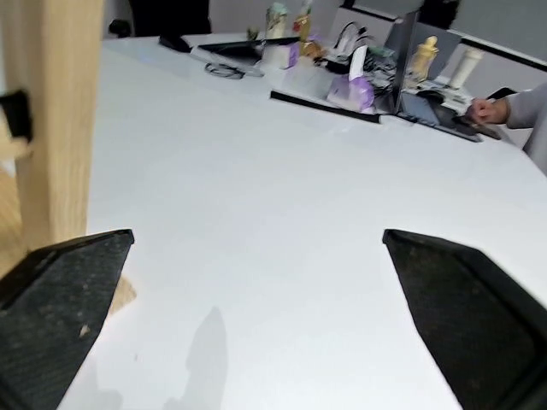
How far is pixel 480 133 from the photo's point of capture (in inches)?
27.50

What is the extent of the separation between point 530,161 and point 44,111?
0.921 metres

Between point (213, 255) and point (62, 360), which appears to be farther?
point (213, 255)

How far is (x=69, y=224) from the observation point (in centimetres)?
13.0

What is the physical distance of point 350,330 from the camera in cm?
20.7

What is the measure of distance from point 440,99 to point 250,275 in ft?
2.962

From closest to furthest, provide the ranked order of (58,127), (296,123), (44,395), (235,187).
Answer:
(44,395)
(58,127)
(235,187)
(296,123)

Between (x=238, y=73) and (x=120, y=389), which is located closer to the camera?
(x=120, y=389)

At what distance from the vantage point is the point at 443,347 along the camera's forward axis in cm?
6.9

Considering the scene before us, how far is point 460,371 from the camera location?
2.47 inches

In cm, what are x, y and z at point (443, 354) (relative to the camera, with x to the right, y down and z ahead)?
(4.6, 3.6, 6.9)

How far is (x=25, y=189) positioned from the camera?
115mm

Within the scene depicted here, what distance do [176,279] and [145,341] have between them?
0.048 meters

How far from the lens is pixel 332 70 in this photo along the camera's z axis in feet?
2.778

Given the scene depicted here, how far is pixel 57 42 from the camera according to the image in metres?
0.082

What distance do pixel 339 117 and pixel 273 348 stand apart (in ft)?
1.644

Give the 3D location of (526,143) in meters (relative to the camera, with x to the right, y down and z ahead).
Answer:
(0.703, -0.207, 0.700)
